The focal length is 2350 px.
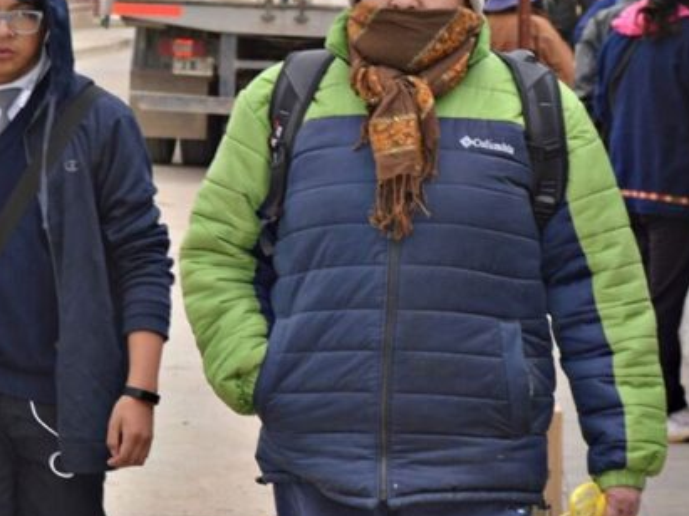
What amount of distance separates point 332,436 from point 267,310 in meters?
0.35

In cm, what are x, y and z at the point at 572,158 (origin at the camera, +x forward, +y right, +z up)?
(404, 39, 17)

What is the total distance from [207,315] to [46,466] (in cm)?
59

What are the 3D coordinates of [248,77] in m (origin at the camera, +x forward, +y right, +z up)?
(20.02, -0.81, 1.53)

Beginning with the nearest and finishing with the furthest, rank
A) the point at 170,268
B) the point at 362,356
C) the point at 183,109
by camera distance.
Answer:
the point at 362,356 < the point at 170,268 < the point at 183,109

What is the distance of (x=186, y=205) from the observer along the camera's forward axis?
16556 millimetres

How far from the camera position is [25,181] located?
4.43 metres

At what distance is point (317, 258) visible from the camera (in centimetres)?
394

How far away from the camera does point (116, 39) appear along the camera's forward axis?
4244cm

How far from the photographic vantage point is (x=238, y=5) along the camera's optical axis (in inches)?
753

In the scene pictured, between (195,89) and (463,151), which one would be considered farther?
(195,89)

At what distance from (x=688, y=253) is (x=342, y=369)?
4.68 metres

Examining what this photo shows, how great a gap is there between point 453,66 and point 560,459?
3201mm

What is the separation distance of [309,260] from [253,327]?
7.1 inches

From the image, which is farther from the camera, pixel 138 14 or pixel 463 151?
pixel 138 14

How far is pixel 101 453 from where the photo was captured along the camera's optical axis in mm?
4441

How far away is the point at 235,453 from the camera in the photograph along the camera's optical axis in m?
8.49

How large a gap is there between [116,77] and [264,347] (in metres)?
28.1

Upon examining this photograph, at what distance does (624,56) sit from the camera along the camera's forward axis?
27.5ft

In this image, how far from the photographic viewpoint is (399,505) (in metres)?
3.87

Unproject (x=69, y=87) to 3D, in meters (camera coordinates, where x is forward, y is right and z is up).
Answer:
(4.51, -0.52, 0.32)

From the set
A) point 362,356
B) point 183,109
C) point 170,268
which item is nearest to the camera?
point 362,356

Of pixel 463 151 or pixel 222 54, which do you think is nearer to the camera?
pixel 463 151
